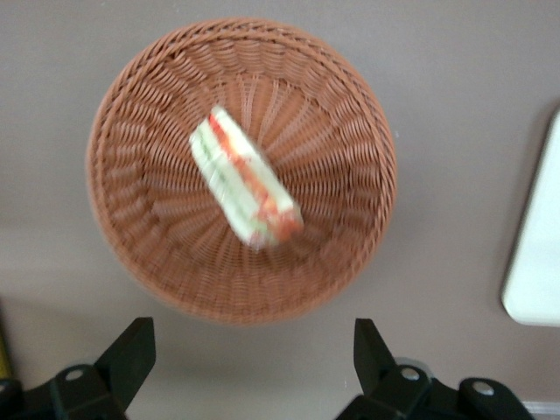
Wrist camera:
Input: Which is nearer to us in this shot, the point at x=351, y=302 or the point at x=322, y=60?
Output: point at x=322, y=60
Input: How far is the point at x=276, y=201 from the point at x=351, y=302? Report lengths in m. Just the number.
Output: 0.218
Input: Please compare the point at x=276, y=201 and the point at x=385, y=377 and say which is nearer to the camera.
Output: point at x=385, y=377
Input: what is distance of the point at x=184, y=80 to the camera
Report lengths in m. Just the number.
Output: 0.326
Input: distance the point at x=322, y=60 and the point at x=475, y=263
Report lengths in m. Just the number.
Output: 0.294
